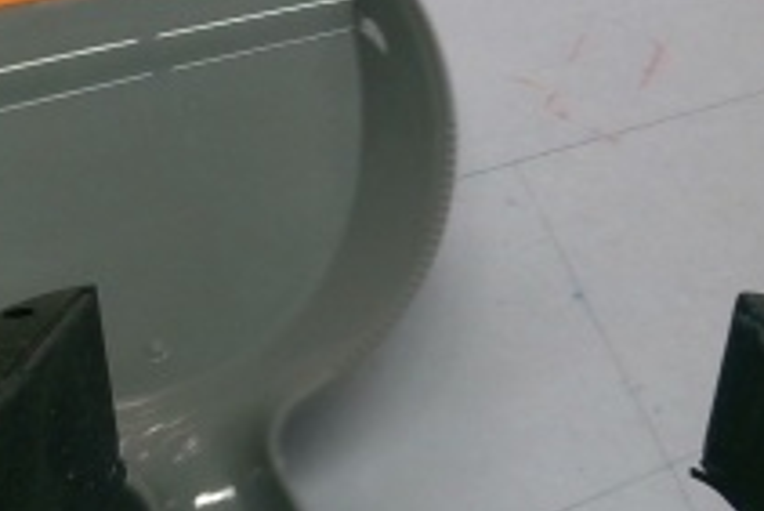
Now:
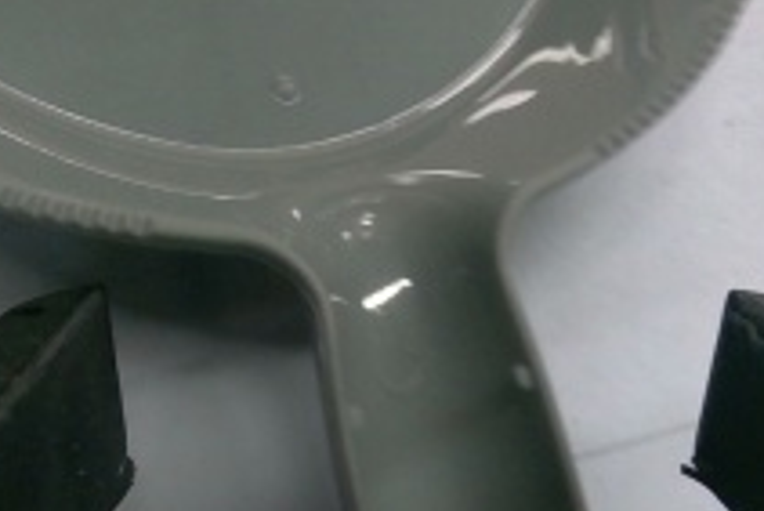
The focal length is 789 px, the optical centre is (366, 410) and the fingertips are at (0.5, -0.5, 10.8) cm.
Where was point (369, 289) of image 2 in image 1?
[192, 493]
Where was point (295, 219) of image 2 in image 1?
[143, 457]
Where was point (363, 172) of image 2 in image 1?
[197, 405]
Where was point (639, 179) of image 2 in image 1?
[430, 359]
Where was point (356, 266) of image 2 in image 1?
[184, 479]
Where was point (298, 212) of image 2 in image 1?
[146, 451]
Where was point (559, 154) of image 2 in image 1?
[321, 365]
